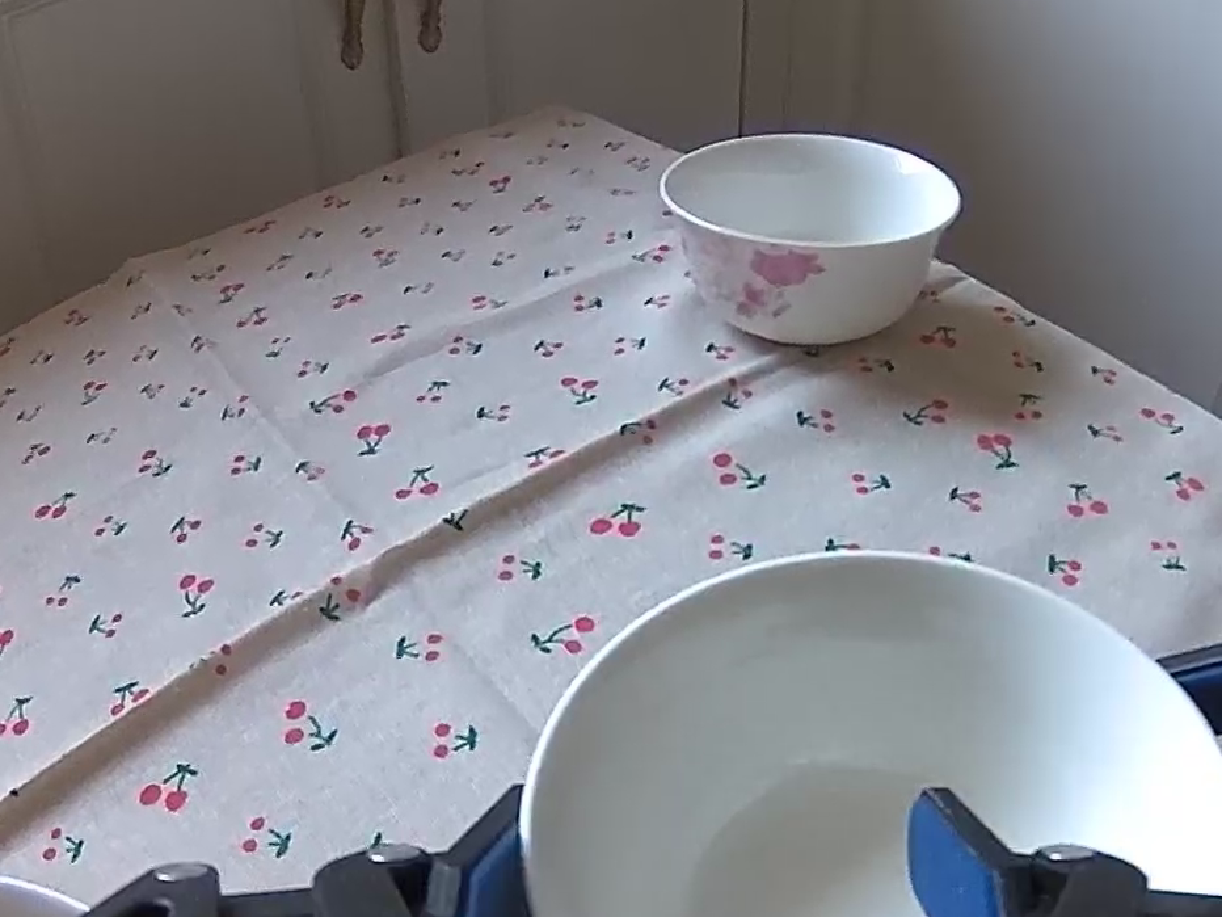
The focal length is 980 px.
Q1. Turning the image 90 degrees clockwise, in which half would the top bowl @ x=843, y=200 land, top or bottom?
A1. bottom

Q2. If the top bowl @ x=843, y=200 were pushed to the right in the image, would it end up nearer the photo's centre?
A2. no

